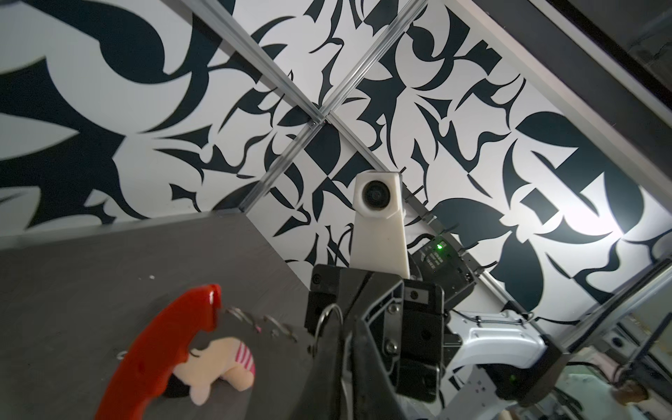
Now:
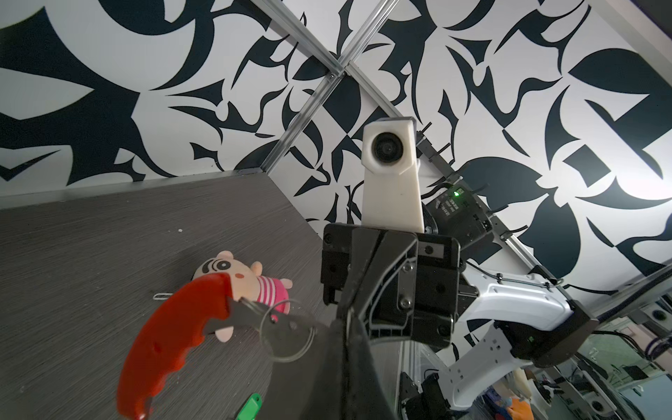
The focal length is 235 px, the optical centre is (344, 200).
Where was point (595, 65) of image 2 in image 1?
[535, 124]
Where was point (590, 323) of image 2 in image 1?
[563, 358]
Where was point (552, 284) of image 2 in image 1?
[525, 319]
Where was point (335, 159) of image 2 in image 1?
[315, 199]
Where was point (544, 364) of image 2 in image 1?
[527, 403]
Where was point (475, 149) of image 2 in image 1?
[445, 191]
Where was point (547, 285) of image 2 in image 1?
[521, 321]
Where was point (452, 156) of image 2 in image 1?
[425, 197]
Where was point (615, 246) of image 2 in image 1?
[572, 278]
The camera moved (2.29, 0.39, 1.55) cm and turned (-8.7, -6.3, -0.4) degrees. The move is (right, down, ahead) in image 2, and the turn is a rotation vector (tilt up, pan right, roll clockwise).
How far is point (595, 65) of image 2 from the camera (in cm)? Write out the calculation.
Match in image 1: (535, 124)
Lens distortion: small, but non-square pixels can throw off triangulation
Depth by eye ≈ 59.2 cm
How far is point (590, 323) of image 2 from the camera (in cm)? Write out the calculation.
Match in image 1: (563, 358)
Lens distortion: small, but non-square pixels can throw off triangulation
Depth by eye ≈ 31.5 cm
